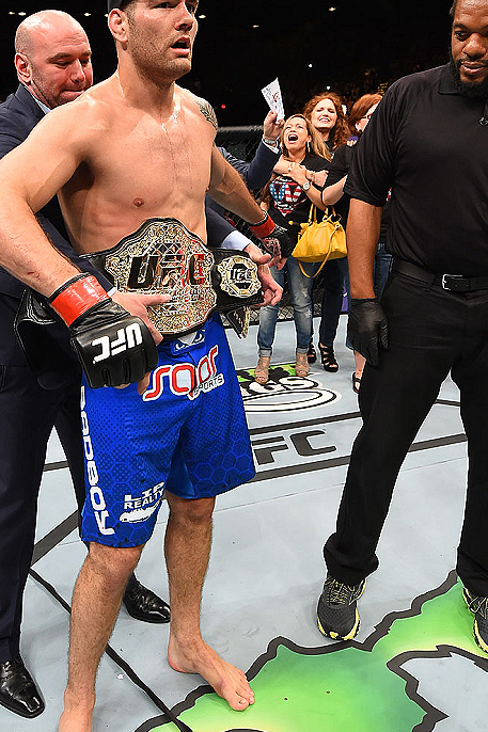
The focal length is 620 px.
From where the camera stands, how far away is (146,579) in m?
2.14

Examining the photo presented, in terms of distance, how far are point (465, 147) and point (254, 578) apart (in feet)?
4.87

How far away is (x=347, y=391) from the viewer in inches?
151

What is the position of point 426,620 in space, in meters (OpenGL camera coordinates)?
(0.55, -0.76, -1.92)

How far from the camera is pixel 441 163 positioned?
1.53 metres

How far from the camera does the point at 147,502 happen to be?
135 cm

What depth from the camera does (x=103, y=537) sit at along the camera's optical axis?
1.34 m

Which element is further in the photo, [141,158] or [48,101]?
[48,101]

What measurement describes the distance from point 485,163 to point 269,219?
0.59 meters

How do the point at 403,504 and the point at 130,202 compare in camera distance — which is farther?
the point at 403,504

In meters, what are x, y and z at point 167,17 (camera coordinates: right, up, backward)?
(-0.15, 0.67, -1.16)

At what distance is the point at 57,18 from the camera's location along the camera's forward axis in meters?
1.56

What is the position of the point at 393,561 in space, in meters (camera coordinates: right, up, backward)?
(0.52, -0.67, -2.19)

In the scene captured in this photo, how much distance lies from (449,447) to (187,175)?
7.22 ft

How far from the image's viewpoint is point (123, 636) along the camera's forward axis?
1.90 meters

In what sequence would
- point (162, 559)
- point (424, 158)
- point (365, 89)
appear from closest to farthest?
point (424, 158), point (162, 559), point (365, 89)

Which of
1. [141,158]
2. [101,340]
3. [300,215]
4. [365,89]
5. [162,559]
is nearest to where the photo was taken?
[101,340]

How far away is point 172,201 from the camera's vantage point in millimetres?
1282

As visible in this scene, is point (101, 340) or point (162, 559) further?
point (162, 559)

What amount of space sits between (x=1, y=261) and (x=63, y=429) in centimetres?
87

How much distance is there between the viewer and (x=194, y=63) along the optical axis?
12400 millimetres

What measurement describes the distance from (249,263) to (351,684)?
114cm

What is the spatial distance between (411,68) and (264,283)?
1134 cm
